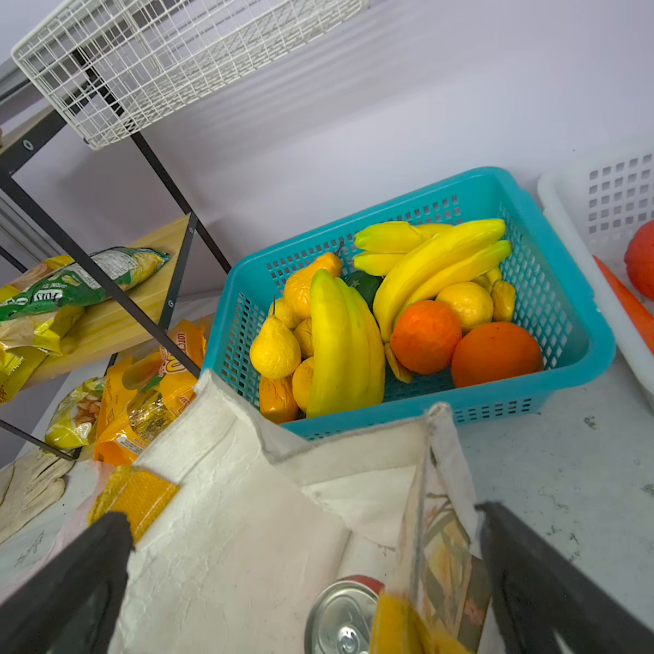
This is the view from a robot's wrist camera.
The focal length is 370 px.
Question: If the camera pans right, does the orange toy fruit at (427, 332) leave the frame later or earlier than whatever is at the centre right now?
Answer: later

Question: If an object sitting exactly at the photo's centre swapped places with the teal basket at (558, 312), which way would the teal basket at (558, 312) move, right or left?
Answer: left

